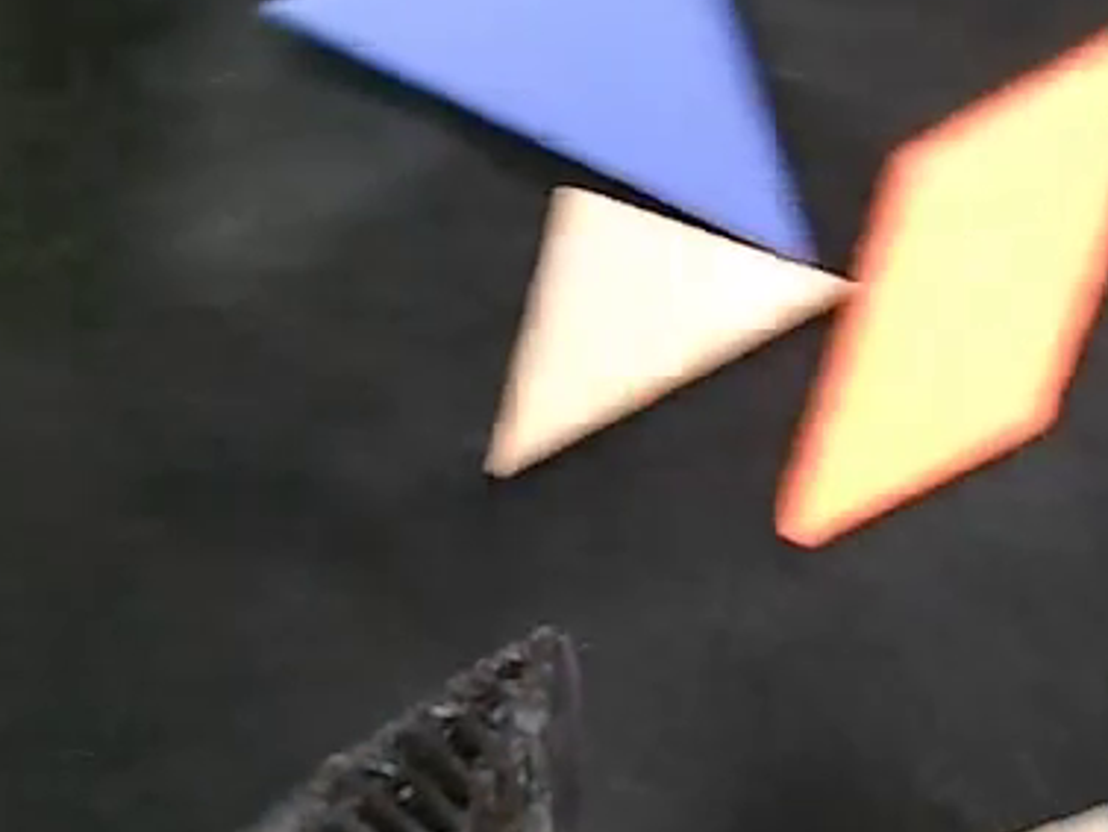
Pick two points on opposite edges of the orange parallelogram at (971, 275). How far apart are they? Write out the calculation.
Actual span ≈ 3.3 cm
Endpoints: (866, 233), (1092, 324)
Span in pixels = √((1092 − 866)² + (324 − 233)²) = 244 px
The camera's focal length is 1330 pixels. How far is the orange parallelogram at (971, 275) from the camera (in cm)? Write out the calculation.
Distance from the camera = focal length × actual span / span in pixels = 1330 × 3.3 / 244 = 18.0 cm
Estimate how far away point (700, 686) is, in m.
0.18
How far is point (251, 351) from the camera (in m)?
0.16
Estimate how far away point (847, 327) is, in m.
0.17
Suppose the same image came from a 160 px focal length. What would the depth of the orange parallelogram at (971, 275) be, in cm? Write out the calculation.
Distance from the camera = focal length × actual span / span in pixels = 160 × 3.3 / 244 = 2.2 cm
